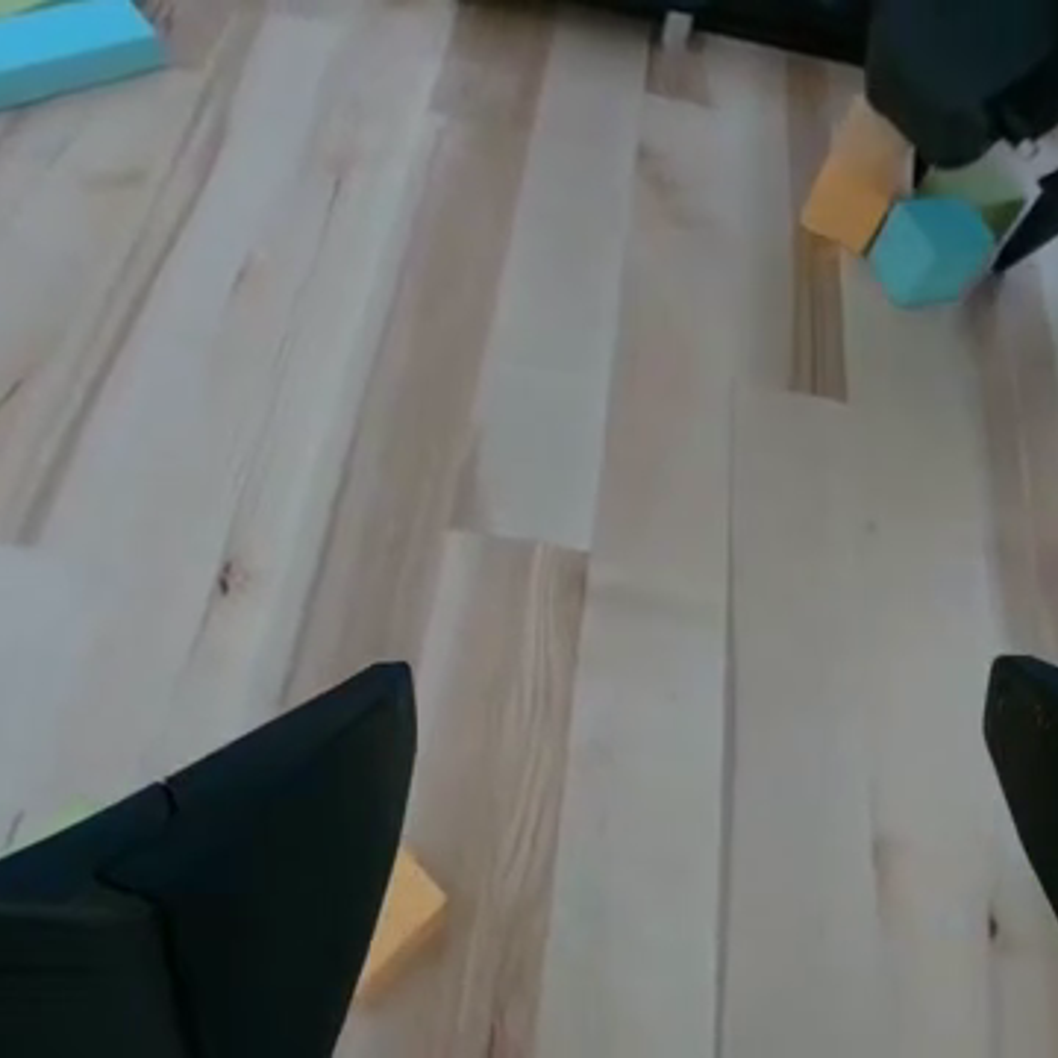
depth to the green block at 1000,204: 0.382 metres
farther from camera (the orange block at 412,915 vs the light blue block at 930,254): the light blue block
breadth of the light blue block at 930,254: 0.041 metres
